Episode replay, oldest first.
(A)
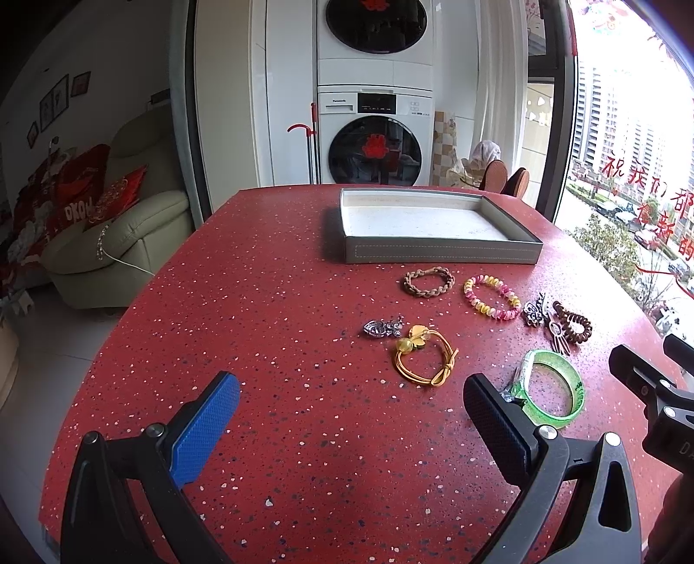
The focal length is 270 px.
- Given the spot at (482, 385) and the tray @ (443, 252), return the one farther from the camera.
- the tray @ (443, 252)
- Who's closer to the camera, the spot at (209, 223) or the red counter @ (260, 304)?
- the red counter @ (260, 304)
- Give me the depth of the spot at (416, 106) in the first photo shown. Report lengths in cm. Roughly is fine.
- 108 centimetres
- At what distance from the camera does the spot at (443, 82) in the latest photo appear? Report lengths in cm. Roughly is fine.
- 104 centimetres
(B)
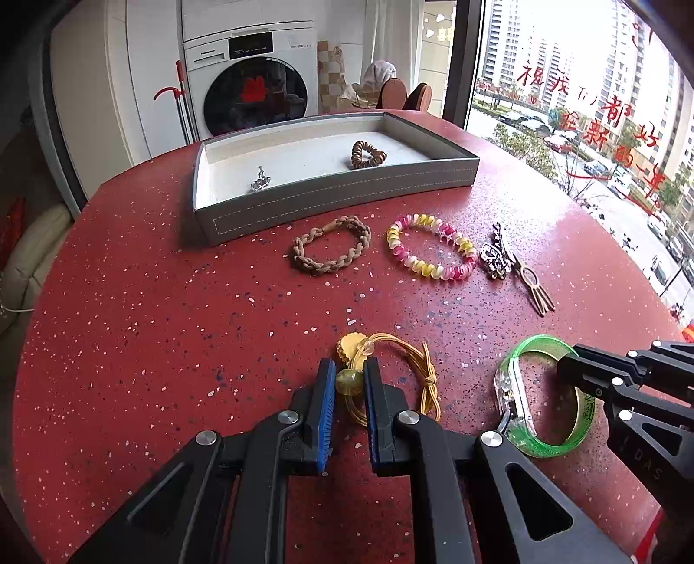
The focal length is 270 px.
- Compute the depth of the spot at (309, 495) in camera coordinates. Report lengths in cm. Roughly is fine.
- 9 centimetres
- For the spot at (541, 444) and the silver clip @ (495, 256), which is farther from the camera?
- the silver clip @ (495, 256)
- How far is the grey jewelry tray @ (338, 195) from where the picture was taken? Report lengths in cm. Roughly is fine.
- 21 centimetres
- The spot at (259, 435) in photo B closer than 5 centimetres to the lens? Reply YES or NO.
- NO
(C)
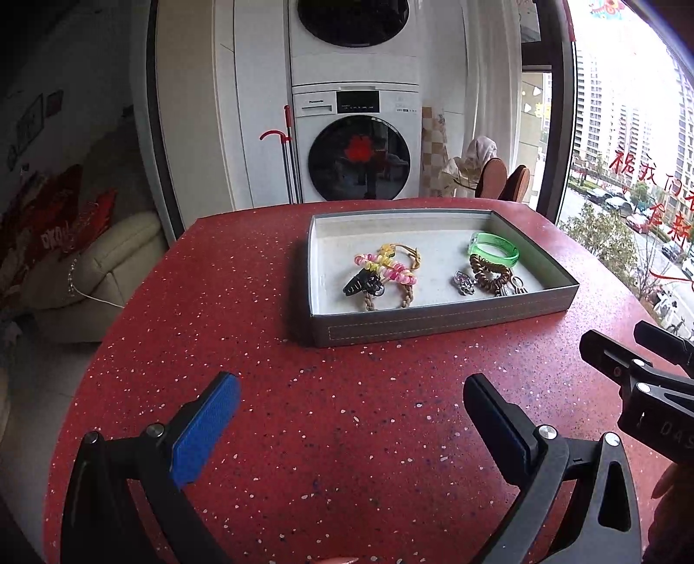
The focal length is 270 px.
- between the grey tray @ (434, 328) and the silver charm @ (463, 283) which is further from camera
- the silver charm
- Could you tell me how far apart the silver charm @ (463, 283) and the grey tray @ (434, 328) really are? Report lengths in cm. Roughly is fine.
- 8 centimetres
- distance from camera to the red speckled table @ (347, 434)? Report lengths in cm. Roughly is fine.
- 16 centimetres
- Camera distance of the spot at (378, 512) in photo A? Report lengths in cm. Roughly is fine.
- 12 centimetres
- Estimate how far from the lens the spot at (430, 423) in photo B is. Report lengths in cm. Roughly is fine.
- 7 centimetres
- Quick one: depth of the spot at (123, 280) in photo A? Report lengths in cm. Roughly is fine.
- 80 centimetres
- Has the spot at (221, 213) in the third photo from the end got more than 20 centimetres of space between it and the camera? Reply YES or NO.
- YES
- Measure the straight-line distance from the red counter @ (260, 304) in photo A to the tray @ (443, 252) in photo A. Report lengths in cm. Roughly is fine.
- 22 centimetres
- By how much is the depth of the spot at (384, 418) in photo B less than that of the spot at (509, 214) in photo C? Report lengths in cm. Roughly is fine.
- 38 centimetres
